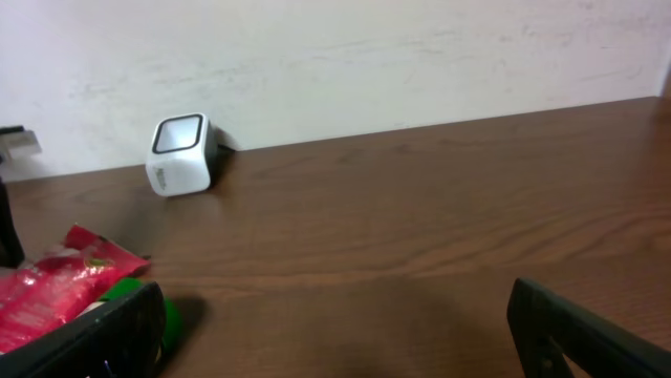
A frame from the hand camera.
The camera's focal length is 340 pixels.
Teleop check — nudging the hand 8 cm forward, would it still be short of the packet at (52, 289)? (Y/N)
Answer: Y
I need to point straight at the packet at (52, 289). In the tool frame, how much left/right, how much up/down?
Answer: It's 25.7 cm left and 14.1 cm down in the gripper's frame.
